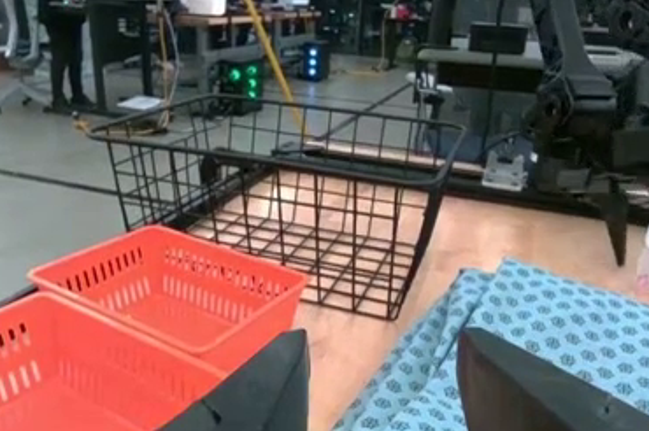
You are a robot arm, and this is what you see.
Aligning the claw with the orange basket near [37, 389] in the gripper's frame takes 198 mm to the left and 152 mm down.
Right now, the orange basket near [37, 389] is 326 mm from the gripper tips.
